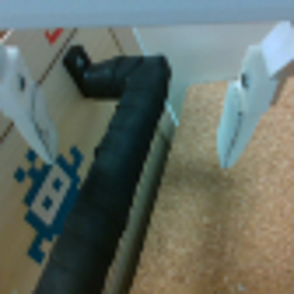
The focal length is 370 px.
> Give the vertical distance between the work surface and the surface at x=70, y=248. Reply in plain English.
The surface at x=70, y=248 is 15.5 centimeters above the work surface.
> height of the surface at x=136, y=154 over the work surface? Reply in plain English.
Relative to the work surface, the height of the surface at x=136, y=154 is 14.9 centimeters.
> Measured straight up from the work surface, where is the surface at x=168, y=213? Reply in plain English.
The surface at x=168, y=213 is 0.0 centimeters above the work surface.
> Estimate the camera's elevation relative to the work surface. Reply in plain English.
The camera is 29.2 centimeters above the work surface.
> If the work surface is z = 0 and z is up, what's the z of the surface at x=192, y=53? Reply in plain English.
Measured up from the work surface, the surface at x=192, y=53 is at 4.7 centimeters.
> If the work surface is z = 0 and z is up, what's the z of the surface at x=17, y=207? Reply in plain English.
Measured up from the work surface, the surface at x=17, y=207 is at 13.8 centimeters.
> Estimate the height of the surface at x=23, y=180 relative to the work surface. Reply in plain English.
Measured up from the work surface, the surface at x=23, y=180 is at 14.4 centimeters.
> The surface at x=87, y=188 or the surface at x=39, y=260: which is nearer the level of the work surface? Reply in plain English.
Of the surface at x=87, y=188 and the surface at x=39, y=260, the surface at x=39, y=260 is lower.
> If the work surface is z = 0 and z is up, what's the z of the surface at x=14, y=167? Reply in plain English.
The surface at x=14, y=167 is 15.6 centimeters above the work surface.
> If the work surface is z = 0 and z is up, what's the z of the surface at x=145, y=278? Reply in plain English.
The surface at x=145, y=278 is 0.0 centimeters above the work surface.
